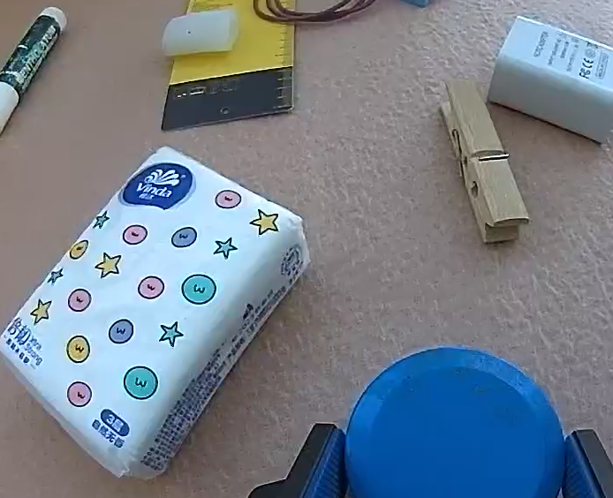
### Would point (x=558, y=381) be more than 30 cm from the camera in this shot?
No

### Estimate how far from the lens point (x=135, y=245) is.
13.3 cm

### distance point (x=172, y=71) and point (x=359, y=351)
13.7 cm

